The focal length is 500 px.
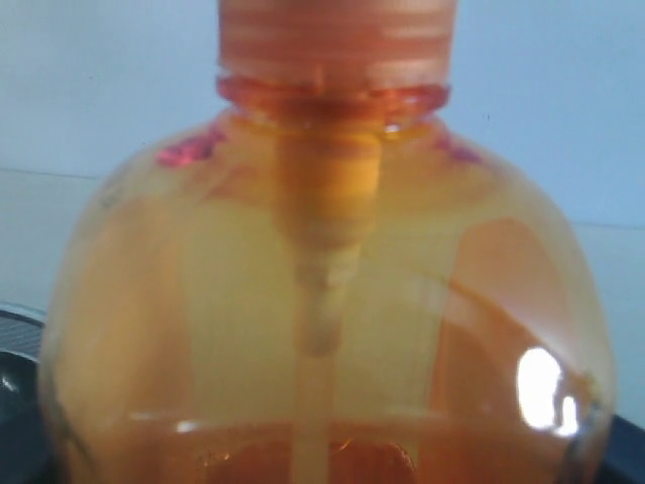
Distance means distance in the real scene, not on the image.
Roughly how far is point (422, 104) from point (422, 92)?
0.036 feet

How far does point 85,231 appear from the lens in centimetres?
44.7

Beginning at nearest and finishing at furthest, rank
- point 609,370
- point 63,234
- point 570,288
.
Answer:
point 609,370, point 570,288, point 63,234

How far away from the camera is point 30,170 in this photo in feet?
1.818

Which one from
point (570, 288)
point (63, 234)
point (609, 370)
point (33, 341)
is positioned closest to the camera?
point (33, 341)

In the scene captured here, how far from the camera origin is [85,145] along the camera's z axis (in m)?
0.529

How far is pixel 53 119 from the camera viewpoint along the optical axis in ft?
1.703

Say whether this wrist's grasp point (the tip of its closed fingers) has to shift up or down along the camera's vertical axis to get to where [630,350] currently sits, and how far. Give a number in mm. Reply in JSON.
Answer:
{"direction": "down", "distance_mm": 56}

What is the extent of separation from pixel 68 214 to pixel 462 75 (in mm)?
390

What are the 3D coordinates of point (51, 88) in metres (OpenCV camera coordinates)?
(-0.270, -0.132, 0.503)

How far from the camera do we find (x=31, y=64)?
19.45 inches

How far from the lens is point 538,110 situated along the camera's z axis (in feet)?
1.452

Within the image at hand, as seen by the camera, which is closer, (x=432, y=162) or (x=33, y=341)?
(x=33, y=341)

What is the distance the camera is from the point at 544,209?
0.474 meters

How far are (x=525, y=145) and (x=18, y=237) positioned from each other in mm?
463

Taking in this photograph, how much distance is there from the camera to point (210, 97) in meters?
0.483

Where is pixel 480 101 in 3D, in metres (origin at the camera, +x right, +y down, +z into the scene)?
(0.142, -0.106, 0.446)

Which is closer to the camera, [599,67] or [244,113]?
[599,67]

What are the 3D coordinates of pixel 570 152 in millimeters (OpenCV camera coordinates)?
(228, -62, 458)

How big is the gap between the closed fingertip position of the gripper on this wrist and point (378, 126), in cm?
37.5

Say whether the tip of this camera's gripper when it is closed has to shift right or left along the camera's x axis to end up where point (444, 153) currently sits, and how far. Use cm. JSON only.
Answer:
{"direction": "right", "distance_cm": 11.7}

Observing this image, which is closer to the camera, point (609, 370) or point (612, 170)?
point (609, 370)

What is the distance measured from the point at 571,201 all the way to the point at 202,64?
1.230 feet

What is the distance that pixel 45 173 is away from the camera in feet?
1.815

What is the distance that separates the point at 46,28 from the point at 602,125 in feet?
1.698

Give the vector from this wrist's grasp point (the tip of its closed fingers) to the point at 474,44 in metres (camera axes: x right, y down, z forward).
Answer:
(0.130, -0.181, 0.304)

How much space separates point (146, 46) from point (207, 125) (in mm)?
88
